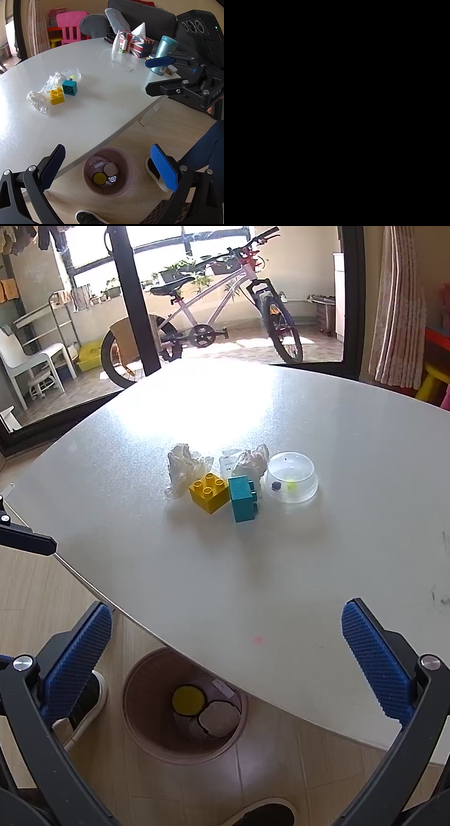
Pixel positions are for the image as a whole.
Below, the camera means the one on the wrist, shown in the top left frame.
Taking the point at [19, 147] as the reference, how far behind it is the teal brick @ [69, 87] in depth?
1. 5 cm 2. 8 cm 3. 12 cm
2

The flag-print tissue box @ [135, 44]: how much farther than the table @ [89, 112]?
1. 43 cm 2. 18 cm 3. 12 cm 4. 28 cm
2

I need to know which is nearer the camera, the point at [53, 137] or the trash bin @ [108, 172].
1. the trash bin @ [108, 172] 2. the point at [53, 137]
2

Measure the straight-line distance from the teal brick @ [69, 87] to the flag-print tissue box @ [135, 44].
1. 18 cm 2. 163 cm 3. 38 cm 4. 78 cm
3

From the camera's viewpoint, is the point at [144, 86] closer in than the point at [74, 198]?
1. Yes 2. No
1

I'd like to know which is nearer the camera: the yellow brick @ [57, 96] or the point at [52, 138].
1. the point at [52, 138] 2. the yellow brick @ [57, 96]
1

